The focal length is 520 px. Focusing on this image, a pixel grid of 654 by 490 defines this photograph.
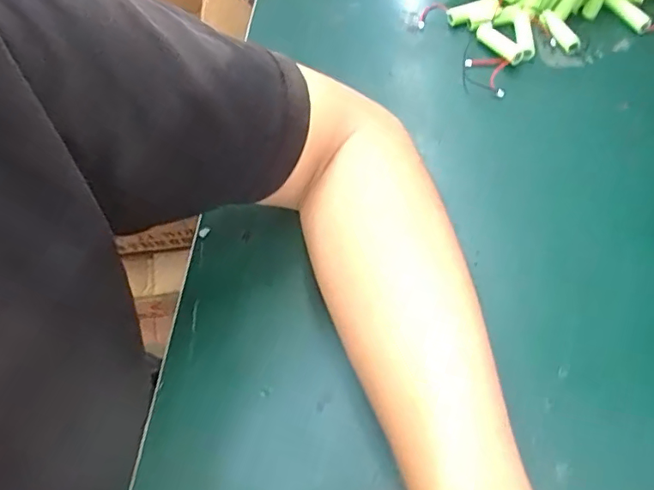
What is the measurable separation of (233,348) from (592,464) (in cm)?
21.2

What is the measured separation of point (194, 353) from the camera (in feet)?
1.091

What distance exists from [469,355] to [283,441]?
0.372 feet

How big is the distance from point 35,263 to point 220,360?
0.397 ft

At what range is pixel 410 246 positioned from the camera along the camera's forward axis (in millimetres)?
283

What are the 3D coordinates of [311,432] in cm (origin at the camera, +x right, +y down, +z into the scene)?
(-0.7, 10.2, 29.9)

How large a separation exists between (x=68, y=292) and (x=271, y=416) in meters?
0.126

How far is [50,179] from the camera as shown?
0.229m

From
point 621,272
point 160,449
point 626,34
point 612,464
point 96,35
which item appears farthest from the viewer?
point 626,34

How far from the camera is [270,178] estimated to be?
0.931 feet

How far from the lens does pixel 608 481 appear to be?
0.883 feet

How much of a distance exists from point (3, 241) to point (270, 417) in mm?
161

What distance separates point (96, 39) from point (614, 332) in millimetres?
329

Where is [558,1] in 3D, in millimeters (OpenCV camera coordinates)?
(215, -227, 444)

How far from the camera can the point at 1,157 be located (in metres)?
0.214

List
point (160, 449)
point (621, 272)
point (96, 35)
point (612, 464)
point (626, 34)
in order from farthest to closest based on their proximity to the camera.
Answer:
point (626, 34), point (621, 272), point (160, 449), point (612, 464), point (96, 35)

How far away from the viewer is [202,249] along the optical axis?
1.224 ft

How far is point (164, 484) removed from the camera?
298 millimetres

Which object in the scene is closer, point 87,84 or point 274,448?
point 87,84

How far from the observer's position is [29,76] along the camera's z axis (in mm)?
205

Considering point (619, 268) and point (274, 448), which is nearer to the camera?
point (274, 448)

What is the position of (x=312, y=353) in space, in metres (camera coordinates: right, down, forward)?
(-0.007, 0.064, 0.319)

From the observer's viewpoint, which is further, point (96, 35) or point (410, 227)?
point (410, 227)
